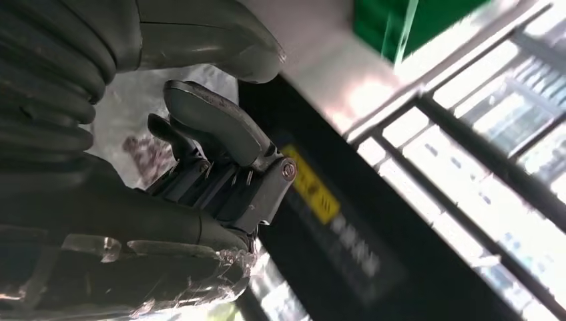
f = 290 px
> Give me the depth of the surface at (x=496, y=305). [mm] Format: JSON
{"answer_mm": 255}
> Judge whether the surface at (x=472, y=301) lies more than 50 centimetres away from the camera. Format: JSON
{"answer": false}
